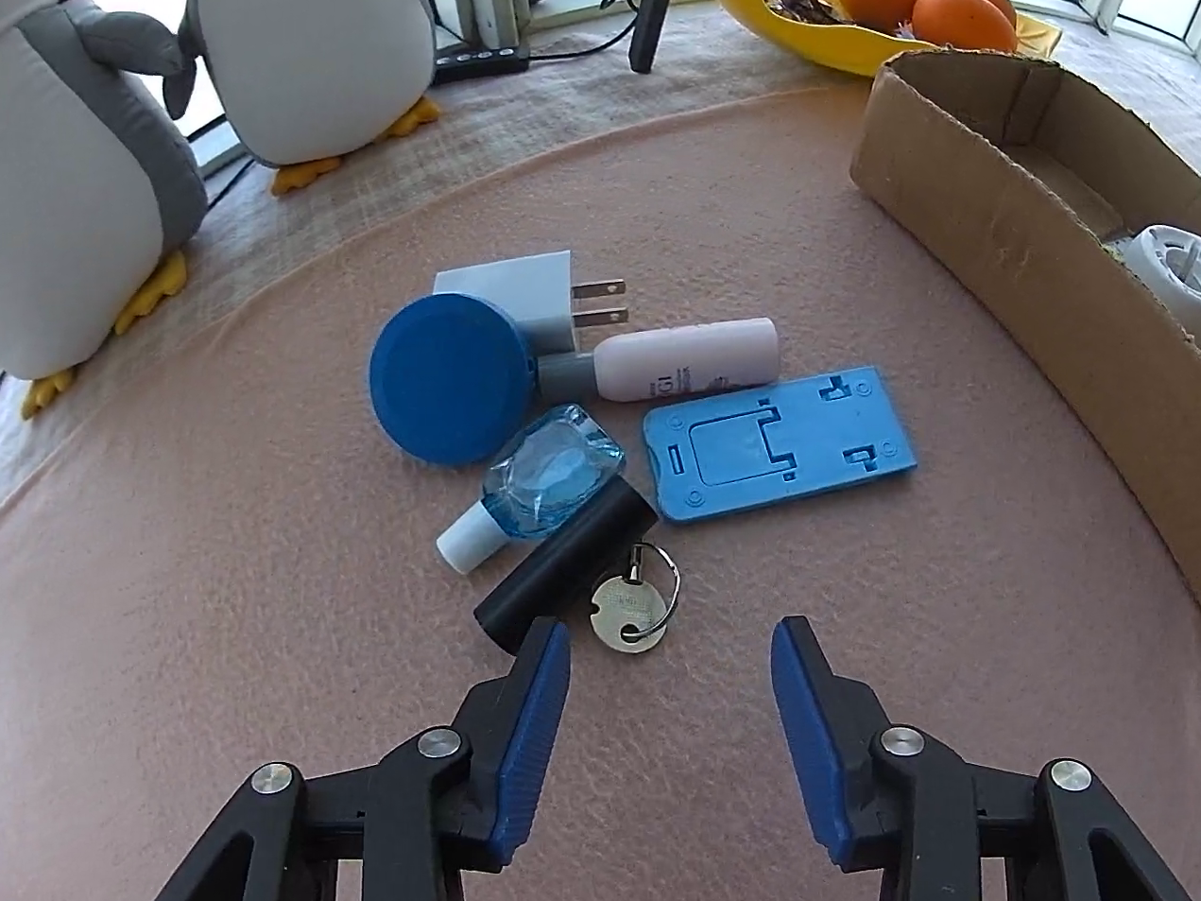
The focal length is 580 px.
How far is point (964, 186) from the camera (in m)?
0.166
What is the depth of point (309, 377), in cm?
18.2
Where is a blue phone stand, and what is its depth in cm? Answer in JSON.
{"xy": [777, 442], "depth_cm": 16.5}
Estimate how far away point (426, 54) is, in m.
0.228
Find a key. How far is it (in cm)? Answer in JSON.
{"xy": [630, 609], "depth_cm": 14.6}
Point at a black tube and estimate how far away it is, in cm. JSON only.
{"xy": [564, 563], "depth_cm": 13.9}
